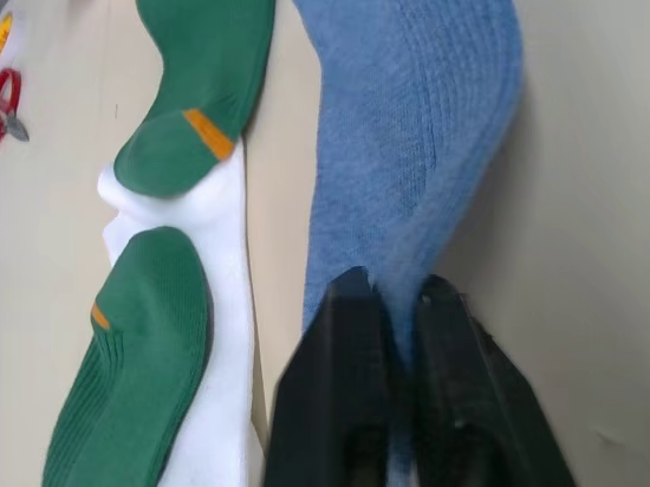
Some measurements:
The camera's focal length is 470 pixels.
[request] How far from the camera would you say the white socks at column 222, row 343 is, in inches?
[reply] approximately 6.2 in
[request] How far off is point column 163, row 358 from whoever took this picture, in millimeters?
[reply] approximately 161 mm
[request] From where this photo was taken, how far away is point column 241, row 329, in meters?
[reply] approximately 0.155 m
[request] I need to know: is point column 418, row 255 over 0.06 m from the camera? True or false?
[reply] true
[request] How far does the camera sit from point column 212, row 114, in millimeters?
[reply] approximately 181 mm
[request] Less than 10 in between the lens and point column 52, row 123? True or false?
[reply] false
